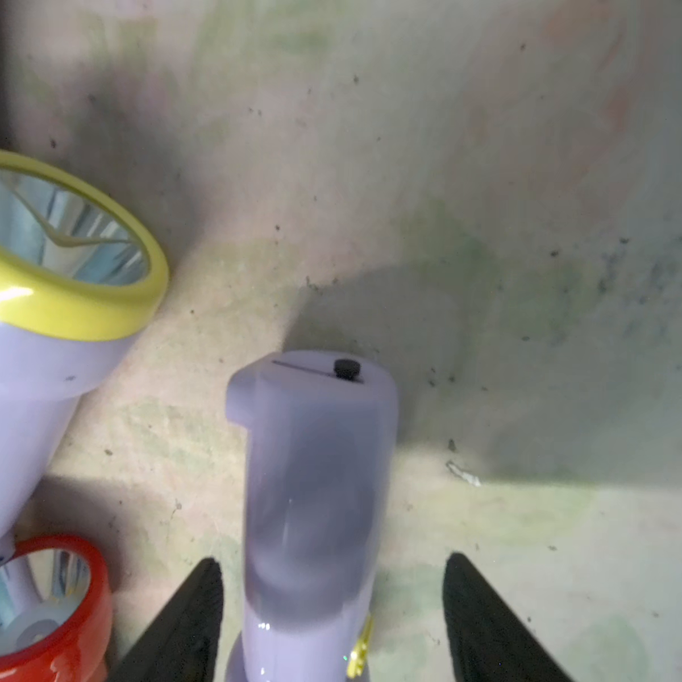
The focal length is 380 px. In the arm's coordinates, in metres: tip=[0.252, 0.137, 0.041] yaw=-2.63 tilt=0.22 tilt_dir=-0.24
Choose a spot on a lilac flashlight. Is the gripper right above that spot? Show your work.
Lilac flashlight: pixel (315, 490)
Spot straight below the gripper: (324, 572)
Offset right in the image ~ -0.001 m
Offset up in the image ~ 0.027 m
Image right, in the arm's axes = (cos(yaw), sin(yaw)) = (cos(-2.63), sin(-2.63)) = (-0.872, -0.490)
Image up, in the arm's axes = (-sin(yaw), cos(yaw)) = (0.490, -0.872)
Move = offset right * image right + offset up * image up = -0.001 * (-0.872, -0.490) + 0.027 * (0.490, -0.872) = (0.014, -0.023) m
New position = tip + move = (0.252, 0.137) + (0.014, -0.023) = (0.266, 0.114) m
Distance to move = sqrt(0.014**2 + (-0.023)**2) = 0.027 m
Lined up (within 0.02 m)? 0.027 >= 0.02, so no
